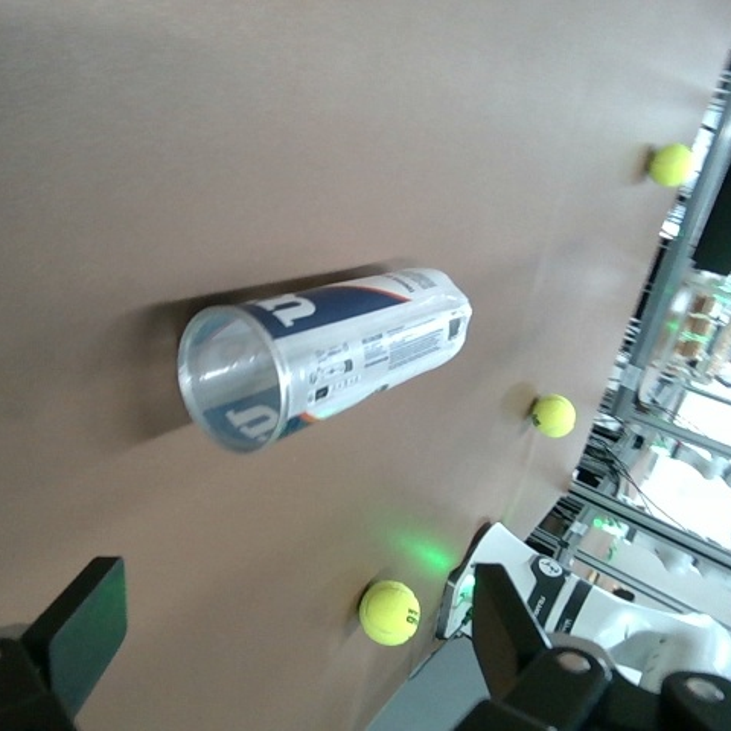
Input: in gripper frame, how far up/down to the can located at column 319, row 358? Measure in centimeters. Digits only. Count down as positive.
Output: -5.7
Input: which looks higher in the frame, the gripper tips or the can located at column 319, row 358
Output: The can located at column 319, row 358
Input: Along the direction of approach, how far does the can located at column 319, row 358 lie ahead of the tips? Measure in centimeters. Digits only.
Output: 13.8
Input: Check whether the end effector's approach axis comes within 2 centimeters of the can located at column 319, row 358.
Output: No
